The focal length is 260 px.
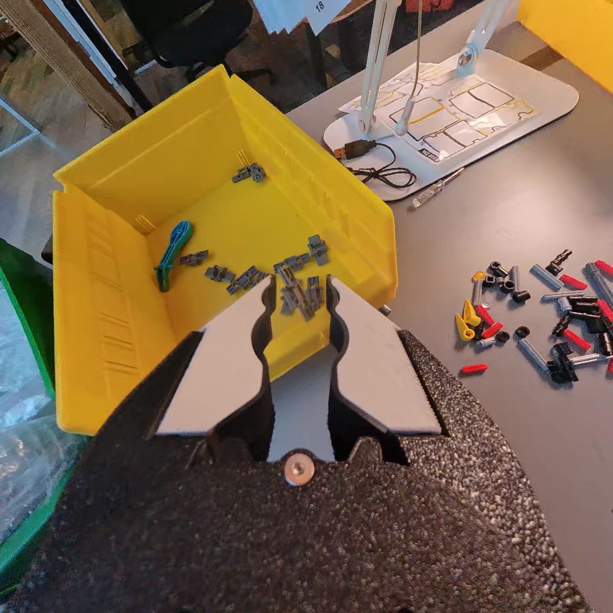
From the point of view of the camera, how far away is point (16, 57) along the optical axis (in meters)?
3.945

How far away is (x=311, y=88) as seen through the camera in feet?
5.428

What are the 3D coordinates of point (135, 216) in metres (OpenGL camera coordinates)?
(-0.219, 0.116, -0.330)

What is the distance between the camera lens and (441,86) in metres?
0.295

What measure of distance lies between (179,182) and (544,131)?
401 millimetres

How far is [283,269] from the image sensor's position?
25.3 centimetres

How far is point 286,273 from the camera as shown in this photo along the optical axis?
9.87 inches

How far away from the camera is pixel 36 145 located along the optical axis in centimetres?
252.1

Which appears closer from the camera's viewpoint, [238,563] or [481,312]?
[238,563]

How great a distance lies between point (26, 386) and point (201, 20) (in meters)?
1.959

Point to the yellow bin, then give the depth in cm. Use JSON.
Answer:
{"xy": [109, 298], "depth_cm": 22.3}

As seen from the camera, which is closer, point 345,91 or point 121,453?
point 121,453

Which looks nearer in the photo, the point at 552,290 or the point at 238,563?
the point at 238,563

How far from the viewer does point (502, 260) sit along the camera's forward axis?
0.704ft

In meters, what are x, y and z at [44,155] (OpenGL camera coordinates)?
(-2.412, 1.389, -2.368)

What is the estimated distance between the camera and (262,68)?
1947 millimetres

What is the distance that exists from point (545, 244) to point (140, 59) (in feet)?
12.743

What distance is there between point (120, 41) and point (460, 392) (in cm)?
449.9
